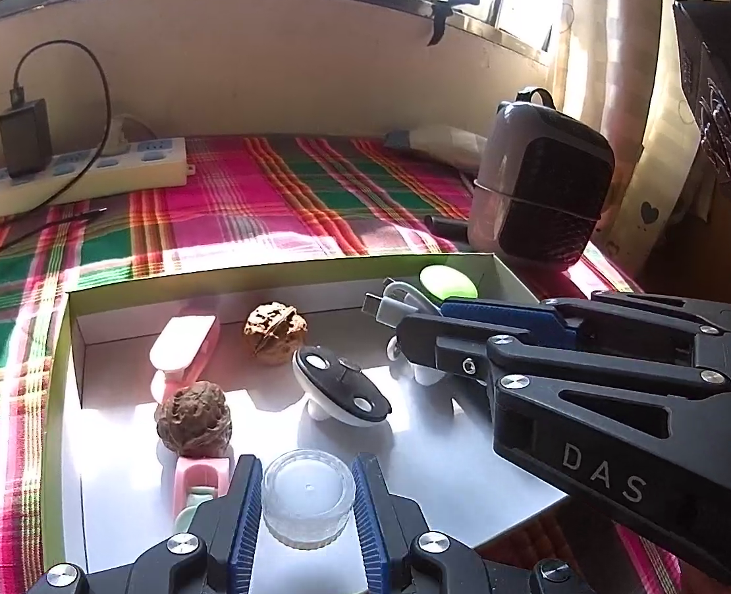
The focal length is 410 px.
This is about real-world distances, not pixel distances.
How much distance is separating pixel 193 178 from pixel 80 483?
0.960ft

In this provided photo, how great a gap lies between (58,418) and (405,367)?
0.159 meters

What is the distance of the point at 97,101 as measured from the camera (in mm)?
340

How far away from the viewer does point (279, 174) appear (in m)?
0.375

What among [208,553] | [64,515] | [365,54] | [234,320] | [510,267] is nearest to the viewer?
[208,553]

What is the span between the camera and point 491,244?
30.2cm

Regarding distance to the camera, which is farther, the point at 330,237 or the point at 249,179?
the point at 249,179

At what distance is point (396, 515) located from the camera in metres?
0.085

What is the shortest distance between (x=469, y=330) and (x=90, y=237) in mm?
257

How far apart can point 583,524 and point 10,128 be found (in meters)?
0.481

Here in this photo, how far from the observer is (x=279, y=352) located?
17.3cm

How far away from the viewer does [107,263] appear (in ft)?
0.713

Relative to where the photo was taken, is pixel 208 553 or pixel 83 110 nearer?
pixel 208 553

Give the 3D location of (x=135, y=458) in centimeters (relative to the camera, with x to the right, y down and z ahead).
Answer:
(-8.8, 6.0, 12.8)

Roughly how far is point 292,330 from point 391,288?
48 millimetres

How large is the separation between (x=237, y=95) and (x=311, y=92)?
91 mm

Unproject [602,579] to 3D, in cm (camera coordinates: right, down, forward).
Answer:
(11.8, 12.1, 13.0)

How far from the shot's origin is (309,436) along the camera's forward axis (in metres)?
0.158

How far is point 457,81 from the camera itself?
53.0cm

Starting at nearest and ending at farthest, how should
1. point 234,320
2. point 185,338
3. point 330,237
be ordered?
1. point 185,338
2. point 234,320
3. point 330,237

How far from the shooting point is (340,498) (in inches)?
4.02

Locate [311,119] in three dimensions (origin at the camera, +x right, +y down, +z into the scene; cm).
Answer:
(-6.2, -23.1, 48.6)

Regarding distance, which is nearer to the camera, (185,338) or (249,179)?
(185,338)
